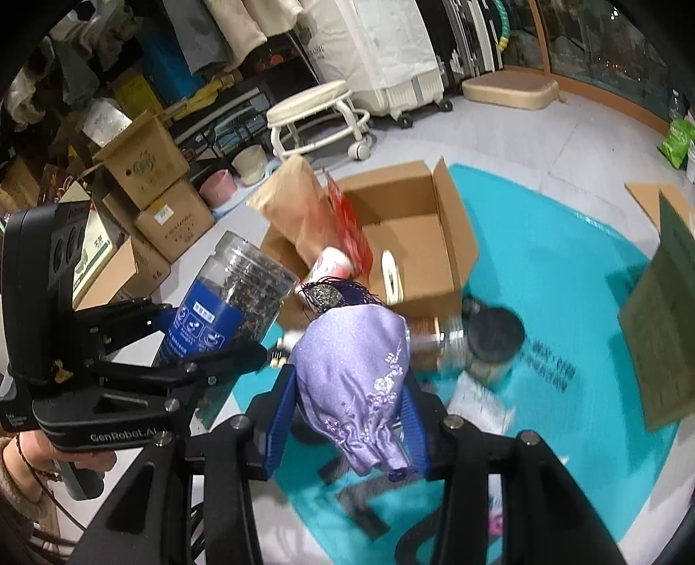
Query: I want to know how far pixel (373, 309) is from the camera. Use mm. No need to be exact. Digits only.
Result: 119
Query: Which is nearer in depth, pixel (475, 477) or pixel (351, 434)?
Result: pixel (475, 477)
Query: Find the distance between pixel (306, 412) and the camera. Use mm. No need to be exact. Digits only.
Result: 105
